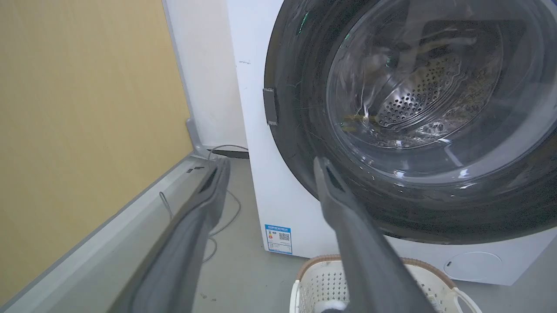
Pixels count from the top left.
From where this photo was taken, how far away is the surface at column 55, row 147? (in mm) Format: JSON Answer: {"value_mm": 561}
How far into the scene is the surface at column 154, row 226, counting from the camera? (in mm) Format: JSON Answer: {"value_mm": 793}
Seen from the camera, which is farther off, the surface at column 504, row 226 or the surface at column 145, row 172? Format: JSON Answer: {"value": "surface at column 145, row 172"}
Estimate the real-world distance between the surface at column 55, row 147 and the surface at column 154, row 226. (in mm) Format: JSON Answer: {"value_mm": 406}
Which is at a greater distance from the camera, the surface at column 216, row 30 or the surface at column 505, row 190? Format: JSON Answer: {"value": "surface at column 216, row 30"}
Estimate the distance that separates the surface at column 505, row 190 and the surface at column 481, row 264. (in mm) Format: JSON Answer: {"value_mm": 241}
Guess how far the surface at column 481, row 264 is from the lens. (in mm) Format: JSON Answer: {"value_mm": 448}
